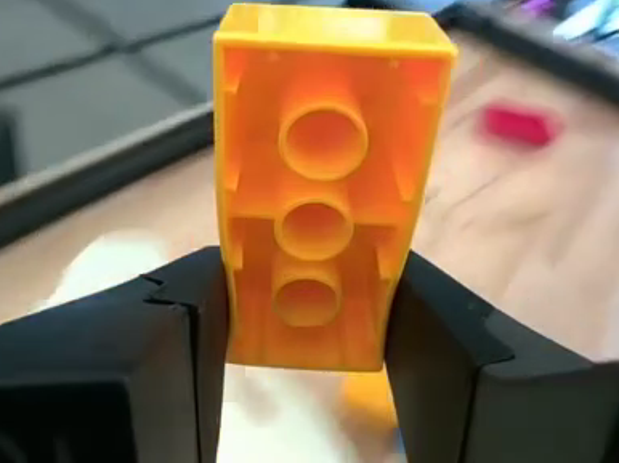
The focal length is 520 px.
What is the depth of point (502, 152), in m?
0.484
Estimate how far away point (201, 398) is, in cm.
7.4
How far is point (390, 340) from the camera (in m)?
0.090
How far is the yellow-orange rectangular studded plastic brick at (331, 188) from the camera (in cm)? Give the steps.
True size ≈ 3.1 cm
Edges: (216, 183), (421, 193)
Size in pixels = sqrt((421 - 216)^2 + (193 - 183)^2) = 205 px
Distance from the camera = focal length * true size / size in pixels = 520 * 3.1 / 205 = 7.9 cm
